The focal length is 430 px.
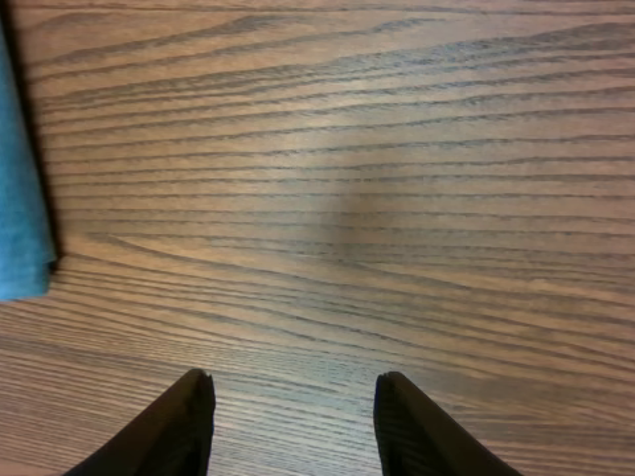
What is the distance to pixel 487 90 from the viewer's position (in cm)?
20.4

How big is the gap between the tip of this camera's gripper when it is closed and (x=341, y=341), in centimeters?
14.2

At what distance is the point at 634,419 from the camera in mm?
224

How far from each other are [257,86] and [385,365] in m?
0.161

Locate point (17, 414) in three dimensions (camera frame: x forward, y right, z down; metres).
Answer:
(0.268, -0.196, 0.116)

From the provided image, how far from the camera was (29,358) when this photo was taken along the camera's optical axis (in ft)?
0.851

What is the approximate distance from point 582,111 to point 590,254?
0.067 m

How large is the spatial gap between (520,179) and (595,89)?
0.050m

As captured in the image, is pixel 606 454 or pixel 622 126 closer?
pixel 622 126

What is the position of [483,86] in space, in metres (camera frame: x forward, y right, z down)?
(0.204, 0.077, -0.071)

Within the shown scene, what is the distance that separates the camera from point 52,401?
0.263 meters

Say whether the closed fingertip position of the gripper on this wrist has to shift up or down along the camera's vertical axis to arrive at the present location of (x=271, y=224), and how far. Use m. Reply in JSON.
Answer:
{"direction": "up", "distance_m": 0.042}

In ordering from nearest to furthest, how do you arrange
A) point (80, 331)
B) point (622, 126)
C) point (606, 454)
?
point (622, 126), point (606, 454), point (80, 331)

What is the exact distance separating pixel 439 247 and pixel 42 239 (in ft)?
0.712

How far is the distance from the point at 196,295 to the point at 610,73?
22.9 cm

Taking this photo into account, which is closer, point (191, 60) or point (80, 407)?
point (191, 60)

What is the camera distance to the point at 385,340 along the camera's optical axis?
0.758ft

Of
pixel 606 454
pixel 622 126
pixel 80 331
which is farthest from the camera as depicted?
pixel 80 331

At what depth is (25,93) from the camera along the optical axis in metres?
0.231

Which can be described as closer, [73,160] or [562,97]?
[562,97]

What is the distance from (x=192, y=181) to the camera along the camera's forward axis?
228mm

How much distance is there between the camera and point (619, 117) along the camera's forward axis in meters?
0.200

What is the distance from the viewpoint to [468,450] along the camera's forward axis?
0.201ft

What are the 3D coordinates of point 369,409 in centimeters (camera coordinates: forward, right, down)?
(23.9, 2.9, 9.5)

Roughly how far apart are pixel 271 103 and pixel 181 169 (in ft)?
0.197

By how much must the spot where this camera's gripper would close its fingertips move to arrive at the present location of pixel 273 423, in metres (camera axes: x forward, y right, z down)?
(0.153, -0.020, 0.073)

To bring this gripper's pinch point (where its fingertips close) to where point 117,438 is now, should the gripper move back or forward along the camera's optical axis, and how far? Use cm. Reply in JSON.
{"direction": "back", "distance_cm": 3.3}
